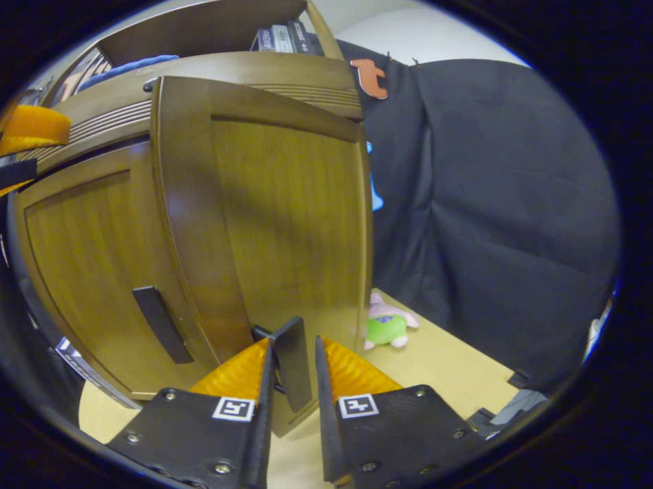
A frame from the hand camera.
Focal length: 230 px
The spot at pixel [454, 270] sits 73.2 cm from the camera.
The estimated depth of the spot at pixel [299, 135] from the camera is 14.5 cm.
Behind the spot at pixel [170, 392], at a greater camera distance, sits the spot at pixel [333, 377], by 3.7 cm.
